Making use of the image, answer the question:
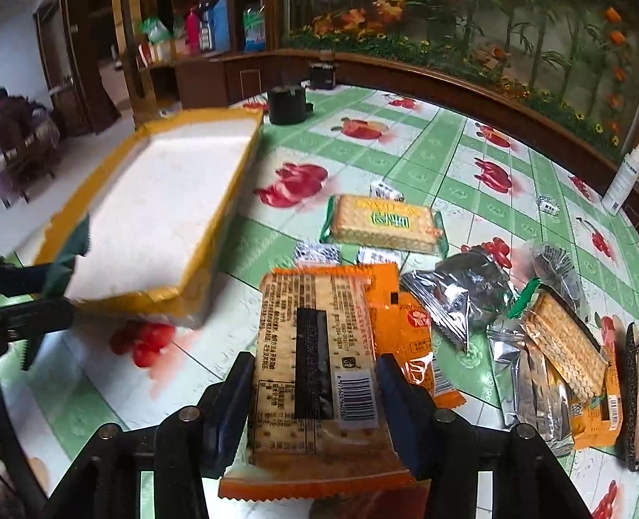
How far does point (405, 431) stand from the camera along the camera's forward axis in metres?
0.074

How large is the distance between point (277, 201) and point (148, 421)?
22.1 cm

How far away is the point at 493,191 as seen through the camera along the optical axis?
1.040 ft

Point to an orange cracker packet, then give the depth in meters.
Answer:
(314,334), 0.126 meters

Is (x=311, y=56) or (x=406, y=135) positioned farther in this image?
(x=311, y=56)

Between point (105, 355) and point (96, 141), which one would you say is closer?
point (105, 355)

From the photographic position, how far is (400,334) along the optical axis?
161 mm

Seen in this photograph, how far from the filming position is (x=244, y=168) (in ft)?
0.811

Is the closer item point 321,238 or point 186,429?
point 186,429

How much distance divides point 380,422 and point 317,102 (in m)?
0.530

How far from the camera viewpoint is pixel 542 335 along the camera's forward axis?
14.4 centimetres

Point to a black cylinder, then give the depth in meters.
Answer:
(286, 103), 0.378 meters

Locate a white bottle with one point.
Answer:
[622,180]

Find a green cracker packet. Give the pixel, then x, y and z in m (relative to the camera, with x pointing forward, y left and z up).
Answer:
[386,224], at (0.227, -0.054, 0.029)

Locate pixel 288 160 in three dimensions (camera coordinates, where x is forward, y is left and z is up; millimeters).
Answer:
(329, 37, 119)

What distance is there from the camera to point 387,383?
0.095 metres

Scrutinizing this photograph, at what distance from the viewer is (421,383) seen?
14.2 cm

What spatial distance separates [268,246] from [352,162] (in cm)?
16.3

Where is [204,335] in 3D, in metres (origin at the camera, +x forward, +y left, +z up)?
(0.179, 0.078, -0.051)

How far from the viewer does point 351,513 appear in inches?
4.27

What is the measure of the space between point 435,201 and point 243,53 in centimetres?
144.2
